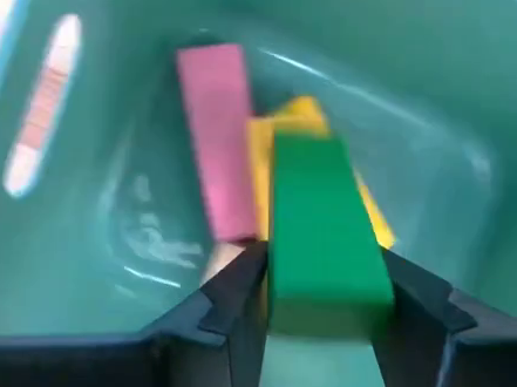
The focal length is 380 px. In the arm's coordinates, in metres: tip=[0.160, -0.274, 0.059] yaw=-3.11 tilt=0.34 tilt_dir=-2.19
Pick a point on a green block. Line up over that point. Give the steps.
Green block: pixel (330, 283)
Where the gripper would land: (318, 255)
Offset right in the picture ≈ -0.007 m, after correcting for the viewing angle (in raw pixels, the point is right of the landing spot)
Offset up in the picture ≈ 0.002 m
Picture right, in the arm's axes = (cos(yaw), sin(yaw)) = (cos(-3.11), sin(-3.11)) = (-1.000, -0.032)
Picture up, in the arm's axes = (-sin(yaw), cos(yaw)) = (0.032, -1.000)
Move = offset right · picture right + offset up · picture up = -0.007 · (-1.000, -0.032) + 0.002 · (0.032, -1.000) = (0.007, -0.002) m
Target = tip + move = (0.160, -0.274) + (0.007, -0.002) = (0.167, -0.276) m
Distance to move = √(0.007² + (-0.002)²) = 0.007 m
Lined up before the move (within 0.02 m)? 0.007 < 0.02, so yes
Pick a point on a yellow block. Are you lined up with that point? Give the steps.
Yellow block: pixel (299, 117)
Where the gripper would land: (318, 255)
Offset right in the picture ≈ 0.005 m, after correcting for the viewing angle (in raw pixels, the point is left of the landing spot)
Offset up in the picture ≈ 0.043 m
Picture right, in the arm's axes = (cos(yaw), sin(yaw)) = (cos(-3.11), sin(-3.11)) = (-1.000, -0.032)
Picture up, in the arm's axes = (-sin(yaw), cos(yaw)) = (0.032, -1.000)
Move = offset right · picture right + offset up · picture up = 0.005 · (-1.000, -0.032) + 0.043 · (0.032, -1.000) = (-0.004, -0.043) m
Target = tip + move = (0.160, -0.274) + (-0.004, -0.043) = (0.156, -0.317) m
Distance to move = √((-0.004)² + (-0.043)²) = 0.043 m
Lined up (within 0.02 m)? 0.043 ≥ 0.02, so no
